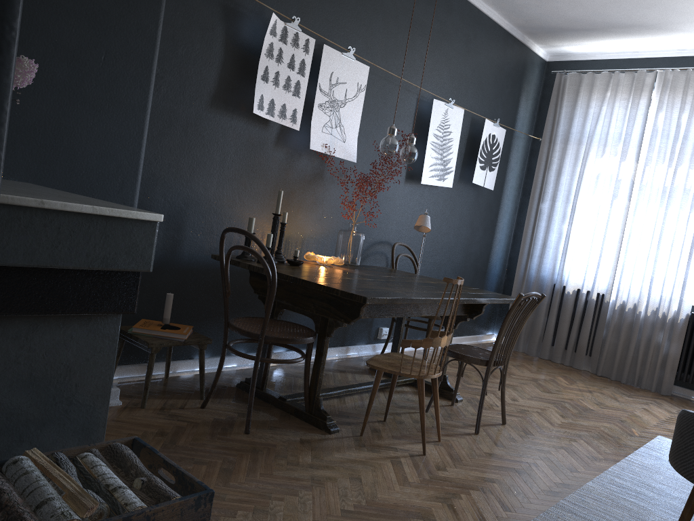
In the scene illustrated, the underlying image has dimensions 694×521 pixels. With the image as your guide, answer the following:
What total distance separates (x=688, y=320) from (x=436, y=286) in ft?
9.43

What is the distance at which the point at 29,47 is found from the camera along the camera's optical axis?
2296 mm

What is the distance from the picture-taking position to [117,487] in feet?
4.67

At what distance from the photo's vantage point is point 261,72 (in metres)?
3.38

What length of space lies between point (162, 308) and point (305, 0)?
203 centimetres

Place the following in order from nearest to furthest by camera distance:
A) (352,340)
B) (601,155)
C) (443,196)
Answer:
(352,340) → (443,196) → (601,155)

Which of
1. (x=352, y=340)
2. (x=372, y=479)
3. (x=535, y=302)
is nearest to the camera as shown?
(x=372, y=479)

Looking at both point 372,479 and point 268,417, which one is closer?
point 372,479

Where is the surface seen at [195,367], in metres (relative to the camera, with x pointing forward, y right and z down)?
(3.51, -0.89, 0.57)

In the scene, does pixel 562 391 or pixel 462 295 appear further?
pixel 562 391

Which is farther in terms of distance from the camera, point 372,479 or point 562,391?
point 562,391

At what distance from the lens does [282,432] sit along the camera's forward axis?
284 cm

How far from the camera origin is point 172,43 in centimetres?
305

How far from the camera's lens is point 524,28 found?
215 inches

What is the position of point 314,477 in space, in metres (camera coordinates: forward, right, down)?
(2.42, -0.13, 0.83)

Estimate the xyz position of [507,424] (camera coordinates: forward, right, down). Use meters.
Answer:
(3.57, 0.96, 0.92)

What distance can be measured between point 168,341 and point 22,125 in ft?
3.74

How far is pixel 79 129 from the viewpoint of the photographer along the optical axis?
2494 millimetres

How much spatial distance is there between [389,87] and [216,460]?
2.99 metres

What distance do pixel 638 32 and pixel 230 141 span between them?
3.79 metres

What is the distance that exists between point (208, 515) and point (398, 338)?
2.77 m

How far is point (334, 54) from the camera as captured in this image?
149 inches

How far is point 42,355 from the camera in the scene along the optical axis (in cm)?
161
